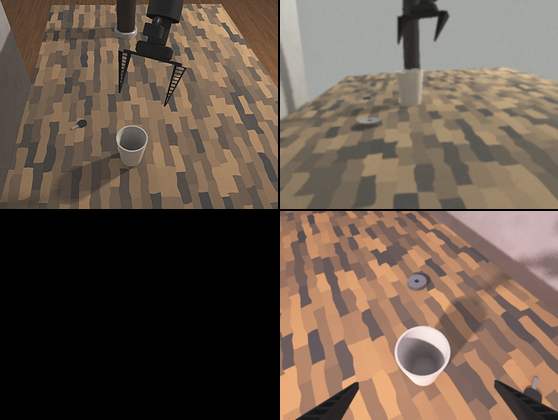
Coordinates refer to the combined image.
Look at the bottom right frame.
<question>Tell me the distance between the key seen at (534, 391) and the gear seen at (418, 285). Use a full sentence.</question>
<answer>The direct distance between the key seen at (534, 391) and the gear seen at (418, 285) works out to 29.0 cm.</answer>
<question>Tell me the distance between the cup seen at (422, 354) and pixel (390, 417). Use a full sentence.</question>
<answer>The direct distance between the cup seen at (422, 354) and pixel (390, 417) works out to 10.6 cm.</answer>
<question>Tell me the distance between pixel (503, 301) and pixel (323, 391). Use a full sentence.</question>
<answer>The direct distance between pixel (503, 301) and pixel (323, 391) works out to 38.2 cm.</answer>
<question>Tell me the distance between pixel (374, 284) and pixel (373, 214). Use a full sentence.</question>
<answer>The direct distance between pixel (374, 284) and pixel (373, 214) works out to 36.5 cm.</answer>
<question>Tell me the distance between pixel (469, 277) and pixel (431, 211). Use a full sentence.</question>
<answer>The direct distance between pixel (469, 277) and pixel (431, 211) works out to 76.7 cm.</answer>
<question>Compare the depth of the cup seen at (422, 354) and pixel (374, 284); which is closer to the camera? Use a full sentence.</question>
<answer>When the cup seen at (422, 354) and pixel (374, 284) are compared by distance to the camera, the closer is the cup seen at (422, 354).</answer>
